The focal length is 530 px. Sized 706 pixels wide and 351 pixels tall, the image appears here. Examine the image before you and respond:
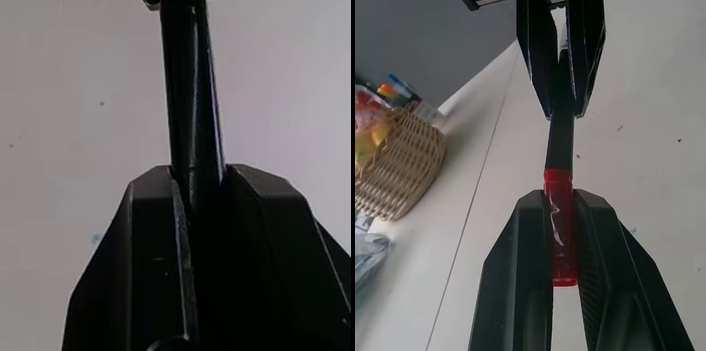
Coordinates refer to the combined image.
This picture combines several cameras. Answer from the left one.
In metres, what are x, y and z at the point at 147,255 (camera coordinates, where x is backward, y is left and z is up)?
(-0.068, 0.004, -0.010)

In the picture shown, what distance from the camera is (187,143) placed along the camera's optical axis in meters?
0.097

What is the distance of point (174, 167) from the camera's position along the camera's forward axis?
99 mm

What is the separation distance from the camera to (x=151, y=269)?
0.214ft

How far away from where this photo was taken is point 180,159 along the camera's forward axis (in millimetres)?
97

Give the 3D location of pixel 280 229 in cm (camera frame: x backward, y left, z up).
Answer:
(-7.2, -1.4, -0.7)

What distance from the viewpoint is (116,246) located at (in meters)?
0.071

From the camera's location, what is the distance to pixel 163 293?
62 millimetres

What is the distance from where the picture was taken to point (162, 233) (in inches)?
2.81

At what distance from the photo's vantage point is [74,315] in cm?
6.5

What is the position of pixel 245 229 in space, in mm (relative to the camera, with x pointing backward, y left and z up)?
(-75, -9, -7)

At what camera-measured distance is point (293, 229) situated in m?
0.072
